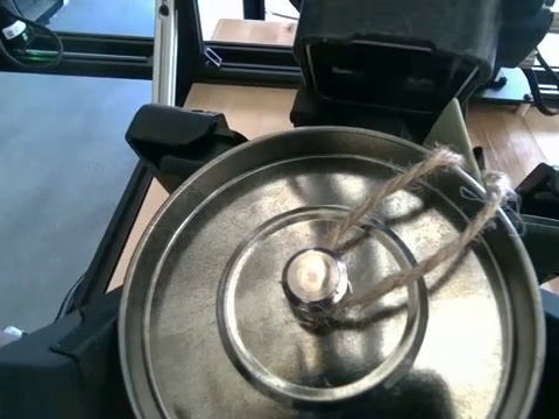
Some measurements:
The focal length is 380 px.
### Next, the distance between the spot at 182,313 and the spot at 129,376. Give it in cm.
1.5 cm

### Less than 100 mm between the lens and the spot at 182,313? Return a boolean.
true

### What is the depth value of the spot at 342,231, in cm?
8.0 cm

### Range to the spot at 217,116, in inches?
5.5 in

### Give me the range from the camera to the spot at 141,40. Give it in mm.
507 mm

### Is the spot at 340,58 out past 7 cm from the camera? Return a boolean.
true

